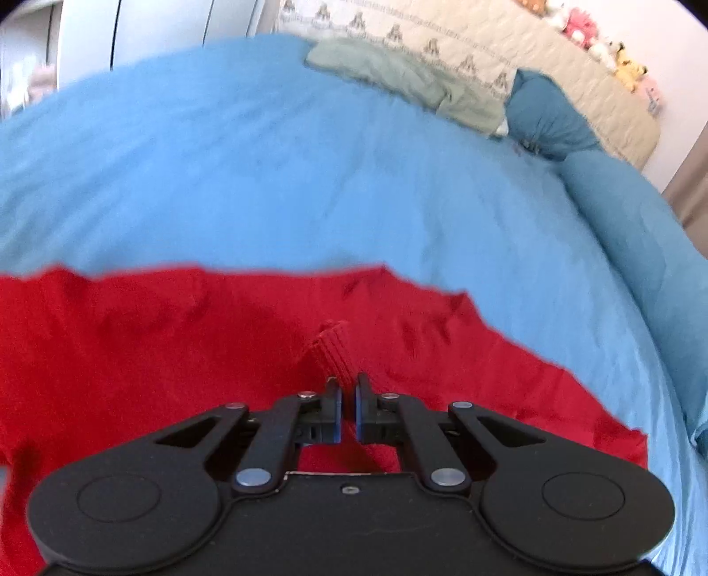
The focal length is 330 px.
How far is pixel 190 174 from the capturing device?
277 mm

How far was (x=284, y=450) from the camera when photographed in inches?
2.84

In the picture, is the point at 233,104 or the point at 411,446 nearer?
the point at 411,446

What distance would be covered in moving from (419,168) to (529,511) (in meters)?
0.488

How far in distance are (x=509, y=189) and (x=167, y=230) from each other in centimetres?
59.3

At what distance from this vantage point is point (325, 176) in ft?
1.145

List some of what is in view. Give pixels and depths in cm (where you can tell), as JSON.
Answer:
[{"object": "blue pillow", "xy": [549, 115], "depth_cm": 93.1}, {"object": "pale green cloth", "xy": [398, 79], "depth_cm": 77.3}, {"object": "blue bed sheet", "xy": [265, 177], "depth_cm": 31.1}, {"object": "red garment", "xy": [332, 349], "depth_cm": 15.8}, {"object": "quilted headboard", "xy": [531, 48]}]

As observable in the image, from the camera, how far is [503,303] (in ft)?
1.035

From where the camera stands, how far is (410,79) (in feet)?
2.533

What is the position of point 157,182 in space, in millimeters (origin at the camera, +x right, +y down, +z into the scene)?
(-184, -121, 254)

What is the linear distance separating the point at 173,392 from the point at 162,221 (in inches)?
5.92

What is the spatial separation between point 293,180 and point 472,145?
0.564 m

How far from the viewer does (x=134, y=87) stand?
35.9 centimetres

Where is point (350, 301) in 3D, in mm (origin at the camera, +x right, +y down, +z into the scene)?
(-2, -7, 242)

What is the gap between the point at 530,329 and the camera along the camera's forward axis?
0.306 m

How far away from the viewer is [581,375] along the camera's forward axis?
29.2cm

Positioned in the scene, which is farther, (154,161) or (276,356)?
(154,161)

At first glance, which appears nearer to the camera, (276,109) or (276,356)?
(276,356)
